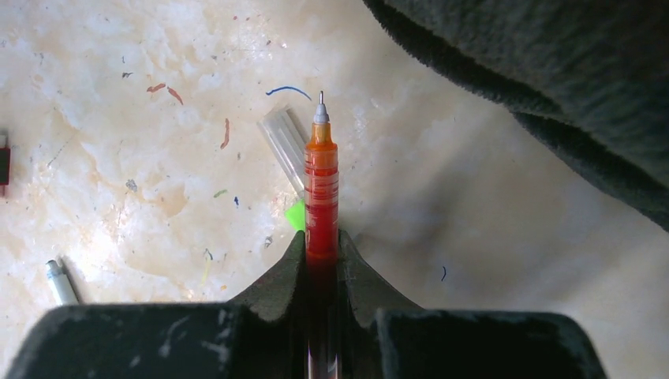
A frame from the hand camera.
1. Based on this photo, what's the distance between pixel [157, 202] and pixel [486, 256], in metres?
About 0.165 metres, straight-line.
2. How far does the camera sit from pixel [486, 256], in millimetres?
It's about 143 millimetres away.
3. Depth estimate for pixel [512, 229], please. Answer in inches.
5.5 inches or so.
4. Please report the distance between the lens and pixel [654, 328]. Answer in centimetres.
Roughly 13.1 centimetres from the viewpoint.
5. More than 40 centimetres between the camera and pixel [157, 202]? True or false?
false
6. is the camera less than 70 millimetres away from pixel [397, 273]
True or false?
false
